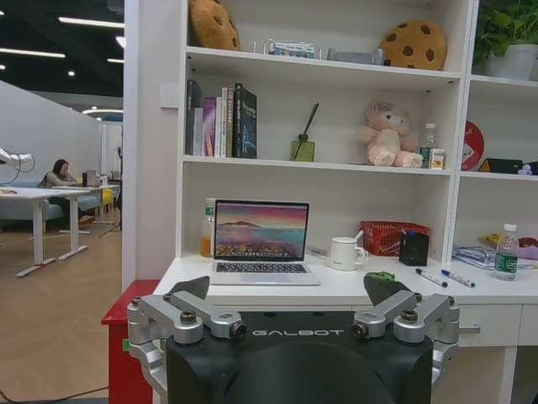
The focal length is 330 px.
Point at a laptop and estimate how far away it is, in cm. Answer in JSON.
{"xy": [261, 236], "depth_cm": 107.0}
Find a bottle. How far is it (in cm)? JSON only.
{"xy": [507, 246], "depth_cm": 103.6}
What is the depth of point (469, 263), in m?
1.229
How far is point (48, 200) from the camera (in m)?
4.687
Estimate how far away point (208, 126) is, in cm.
115.0
